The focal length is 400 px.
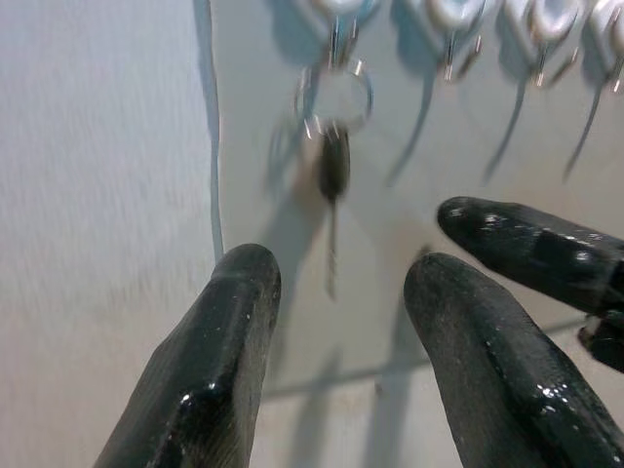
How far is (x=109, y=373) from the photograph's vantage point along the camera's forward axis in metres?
0.178

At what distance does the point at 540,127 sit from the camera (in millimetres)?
222

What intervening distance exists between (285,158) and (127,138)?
0.064 m

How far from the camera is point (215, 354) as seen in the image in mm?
60

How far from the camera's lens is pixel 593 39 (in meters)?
0.216

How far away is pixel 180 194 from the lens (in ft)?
0.547

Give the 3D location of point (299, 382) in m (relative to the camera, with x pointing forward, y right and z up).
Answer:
(0.216, -0.009, -0.082)

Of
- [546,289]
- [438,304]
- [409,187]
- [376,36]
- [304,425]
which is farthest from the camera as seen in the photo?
[304,425]

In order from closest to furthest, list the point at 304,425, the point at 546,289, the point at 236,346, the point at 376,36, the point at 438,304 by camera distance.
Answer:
1. the point at 236,346
2. the point at 438,304
3. the point at 546,289
4. the point at 376,36
5. the point at 304,425

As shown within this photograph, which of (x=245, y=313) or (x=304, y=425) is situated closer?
(x=245, y=313)

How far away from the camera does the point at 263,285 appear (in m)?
0.082

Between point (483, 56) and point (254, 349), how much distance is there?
0.188 metres

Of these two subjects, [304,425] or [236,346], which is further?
[304,425]

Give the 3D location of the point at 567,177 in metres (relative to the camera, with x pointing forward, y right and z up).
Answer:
(0.242, 0.155, 0.034)

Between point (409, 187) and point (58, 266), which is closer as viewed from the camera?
point (58, 266)

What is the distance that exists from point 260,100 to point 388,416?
20.3cm

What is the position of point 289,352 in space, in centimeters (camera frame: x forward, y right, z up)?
(20.7, -1.4, -6.2)

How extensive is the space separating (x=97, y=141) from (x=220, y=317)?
11.9 cm

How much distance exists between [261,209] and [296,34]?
0.243ft

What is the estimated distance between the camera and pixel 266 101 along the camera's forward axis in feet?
0.544

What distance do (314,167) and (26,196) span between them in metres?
0.113

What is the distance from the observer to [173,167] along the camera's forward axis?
0.534 ft

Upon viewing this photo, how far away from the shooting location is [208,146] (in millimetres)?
165
